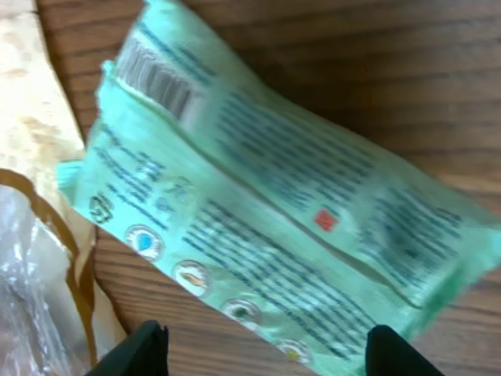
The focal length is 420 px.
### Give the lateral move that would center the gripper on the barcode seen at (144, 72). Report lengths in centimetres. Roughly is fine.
4 centimetres to the left

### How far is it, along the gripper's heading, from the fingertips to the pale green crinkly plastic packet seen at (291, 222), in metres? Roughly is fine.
0.03 metres

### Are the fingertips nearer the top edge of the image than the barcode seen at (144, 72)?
no

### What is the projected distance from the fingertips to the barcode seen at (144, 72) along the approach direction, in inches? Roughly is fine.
2 inches

